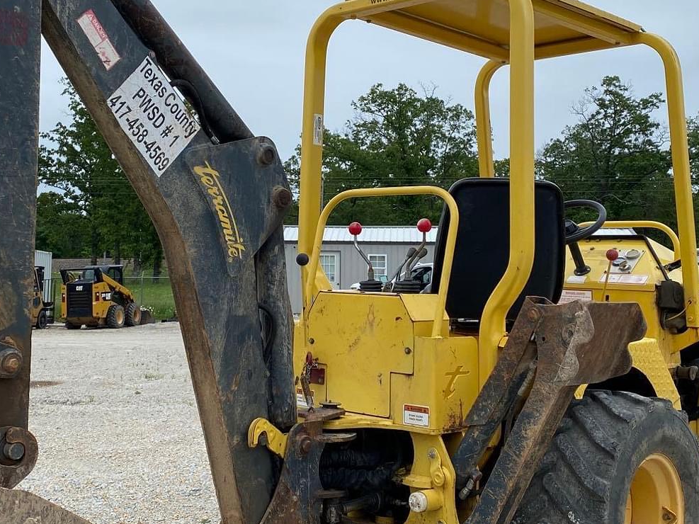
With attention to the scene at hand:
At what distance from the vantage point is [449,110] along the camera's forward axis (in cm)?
5463

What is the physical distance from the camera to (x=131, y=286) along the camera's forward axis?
125ft

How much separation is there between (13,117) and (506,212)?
229 cm

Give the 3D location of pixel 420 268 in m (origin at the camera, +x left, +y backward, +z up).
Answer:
(-0.37, -5.70, -0.03)

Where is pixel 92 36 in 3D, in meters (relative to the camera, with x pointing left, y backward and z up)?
(0.85, -3.49, 0.75)

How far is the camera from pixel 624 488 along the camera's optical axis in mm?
4392

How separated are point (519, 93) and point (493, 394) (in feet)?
3.99

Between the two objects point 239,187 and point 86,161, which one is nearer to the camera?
point 239,187

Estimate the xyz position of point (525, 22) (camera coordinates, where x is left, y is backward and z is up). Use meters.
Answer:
(-0.71, -4.30, 0.97)

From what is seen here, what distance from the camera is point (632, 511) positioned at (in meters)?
4.91

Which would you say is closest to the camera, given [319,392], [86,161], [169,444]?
[319,392]

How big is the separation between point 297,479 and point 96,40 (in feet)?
5.90

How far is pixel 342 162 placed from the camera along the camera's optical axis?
52.6m

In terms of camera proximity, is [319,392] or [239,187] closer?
[239,187]

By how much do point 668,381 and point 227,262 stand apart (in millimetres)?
2448

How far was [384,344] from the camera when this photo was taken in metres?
4.42

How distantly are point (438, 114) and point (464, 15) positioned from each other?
49.8 m

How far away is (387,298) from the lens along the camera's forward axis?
4455 mm

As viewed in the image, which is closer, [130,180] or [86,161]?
[130,180]

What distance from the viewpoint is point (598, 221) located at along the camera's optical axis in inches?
206

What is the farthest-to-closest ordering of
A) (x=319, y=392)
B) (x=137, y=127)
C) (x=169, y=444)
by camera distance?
(x=169, y=444) → (x=319, y=392) → (x=137, y=127)

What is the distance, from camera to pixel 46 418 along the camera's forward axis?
11291 millimetres

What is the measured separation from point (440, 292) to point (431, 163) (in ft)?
161
